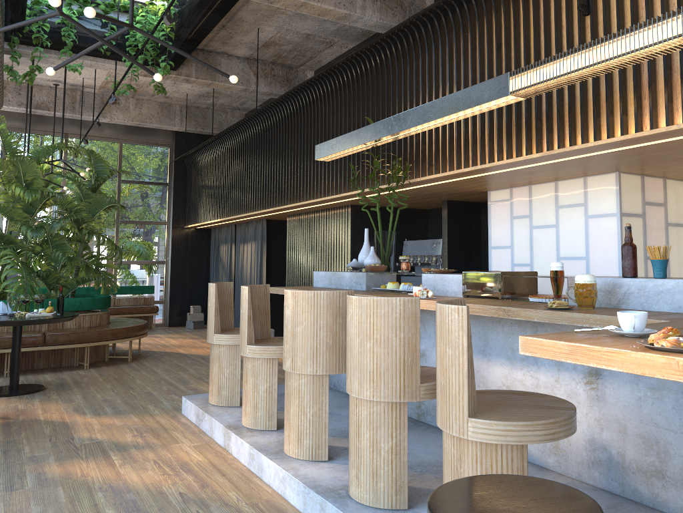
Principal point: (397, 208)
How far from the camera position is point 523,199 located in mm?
5770

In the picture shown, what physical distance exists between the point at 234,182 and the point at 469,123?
5.95m

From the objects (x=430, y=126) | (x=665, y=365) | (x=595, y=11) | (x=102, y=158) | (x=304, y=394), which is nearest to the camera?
(x=665, y=365)

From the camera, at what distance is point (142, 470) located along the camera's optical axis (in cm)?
367

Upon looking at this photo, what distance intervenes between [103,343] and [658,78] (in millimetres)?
6872

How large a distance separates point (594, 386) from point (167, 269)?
1088 cm

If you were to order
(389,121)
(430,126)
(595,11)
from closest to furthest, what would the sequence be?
(595,11) → (430,126) → (389,121)

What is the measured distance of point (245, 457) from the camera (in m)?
3.76

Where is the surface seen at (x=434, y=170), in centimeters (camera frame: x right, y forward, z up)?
(32, 527, 34)

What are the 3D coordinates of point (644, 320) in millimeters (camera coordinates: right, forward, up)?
(747, 1793, -338)

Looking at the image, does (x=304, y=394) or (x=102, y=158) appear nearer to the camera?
(x=304, y=394)

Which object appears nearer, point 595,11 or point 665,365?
point 665,365

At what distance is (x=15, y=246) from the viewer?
7.45 metres

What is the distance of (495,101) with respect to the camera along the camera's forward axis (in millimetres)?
3824

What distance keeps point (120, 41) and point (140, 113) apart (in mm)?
3825

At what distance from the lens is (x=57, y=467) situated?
12.2 feet

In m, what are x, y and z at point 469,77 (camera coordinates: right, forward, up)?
(0.61, 5.03, 1.12)

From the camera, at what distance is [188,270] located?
12.3 meters

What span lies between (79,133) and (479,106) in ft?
33.3

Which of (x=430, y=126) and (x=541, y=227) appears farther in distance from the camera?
(x=541, y=227)

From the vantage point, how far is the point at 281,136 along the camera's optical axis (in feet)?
27.2

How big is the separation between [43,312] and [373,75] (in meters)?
4.23

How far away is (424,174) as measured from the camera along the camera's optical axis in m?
5.43
